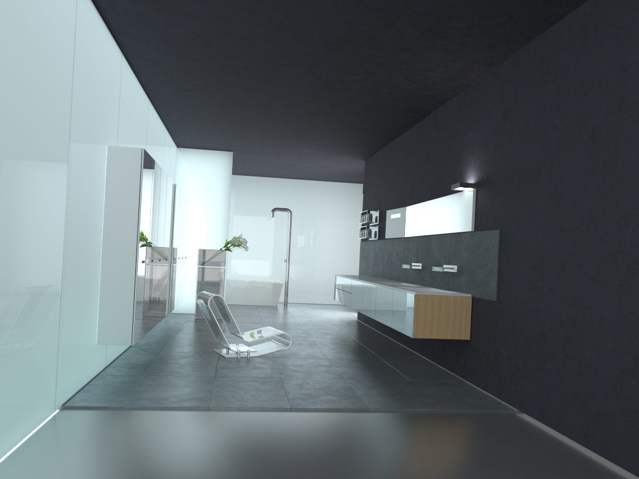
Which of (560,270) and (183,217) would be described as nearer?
(560,270)

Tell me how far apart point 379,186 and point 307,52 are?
18.5 feet

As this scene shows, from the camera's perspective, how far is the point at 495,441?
4.63m

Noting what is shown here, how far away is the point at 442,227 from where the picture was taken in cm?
786

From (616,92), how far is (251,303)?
12.2 meters

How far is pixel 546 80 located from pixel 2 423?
543 cm

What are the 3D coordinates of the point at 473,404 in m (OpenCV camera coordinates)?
(1.61, 1.59, 5.77)

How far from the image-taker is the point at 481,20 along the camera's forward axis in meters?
5.28

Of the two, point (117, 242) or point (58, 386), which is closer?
point (58, 386)

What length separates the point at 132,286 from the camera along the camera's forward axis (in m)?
6.19

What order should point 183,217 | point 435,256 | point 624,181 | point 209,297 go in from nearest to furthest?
point 624,181 → point 209,297 → point 435,256 → point 183,217

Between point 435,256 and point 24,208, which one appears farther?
point 435,256

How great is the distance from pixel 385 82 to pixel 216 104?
2.93 m

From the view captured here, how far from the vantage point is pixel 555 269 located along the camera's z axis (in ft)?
16.7

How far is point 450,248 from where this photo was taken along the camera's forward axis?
297 inches

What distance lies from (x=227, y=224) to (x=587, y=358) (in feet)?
30.8

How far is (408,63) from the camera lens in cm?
652

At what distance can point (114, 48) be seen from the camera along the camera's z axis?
6.26 m

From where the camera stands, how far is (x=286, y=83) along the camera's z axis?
7543 millimetres

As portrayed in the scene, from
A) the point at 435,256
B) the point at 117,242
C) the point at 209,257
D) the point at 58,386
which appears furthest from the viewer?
the point at 209,257

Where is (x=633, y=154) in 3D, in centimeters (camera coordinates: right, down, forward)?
(234, -73, 414)

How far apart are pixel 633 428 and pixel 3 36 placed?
4.99 meters

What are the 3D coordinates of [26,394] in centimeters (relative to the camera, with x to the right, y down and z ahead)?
(-218, 106, 411)
